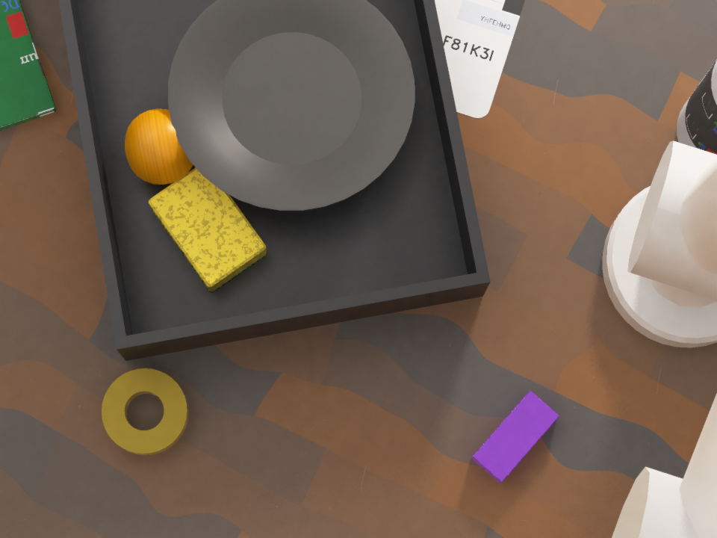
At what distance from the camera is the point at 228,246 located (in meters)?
1.58

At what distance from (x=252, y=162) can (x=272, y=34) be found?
0.11 metres

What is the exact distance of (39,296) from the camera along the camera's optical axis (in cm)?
161.2

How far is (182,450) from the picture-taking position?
5.226 ft

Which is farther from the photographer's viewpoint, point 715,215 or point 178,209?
point 178,209

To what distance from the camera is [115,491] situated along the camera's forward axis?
62.46 inches

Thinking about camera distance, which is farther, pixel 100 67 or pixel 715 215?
pixel 100 67

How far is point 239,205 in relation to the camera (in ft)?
5.33

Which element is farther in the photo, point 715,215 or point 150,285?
point 150,285

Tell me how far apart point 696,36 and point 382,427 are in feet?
1.41

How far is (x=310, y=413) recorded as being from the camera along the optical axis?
5.248ft

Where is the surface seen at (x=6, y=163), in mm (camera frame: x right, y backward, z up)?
(-295, -1631, 89)

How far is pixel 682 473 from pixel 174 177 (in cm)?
48.1

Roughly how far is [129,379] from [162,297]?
76 mm

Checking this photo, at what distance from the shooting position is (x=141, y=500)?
1586 millimetres

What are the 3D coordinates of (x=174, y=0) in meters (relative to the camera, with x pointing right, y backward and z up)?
(-0.156, -1.653, 0.228)

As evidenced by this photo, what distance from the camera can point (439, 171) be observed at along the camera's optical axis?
1.63m

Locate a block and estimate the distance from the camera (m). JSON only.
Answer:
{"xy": [514, 437], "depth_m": 1.578}
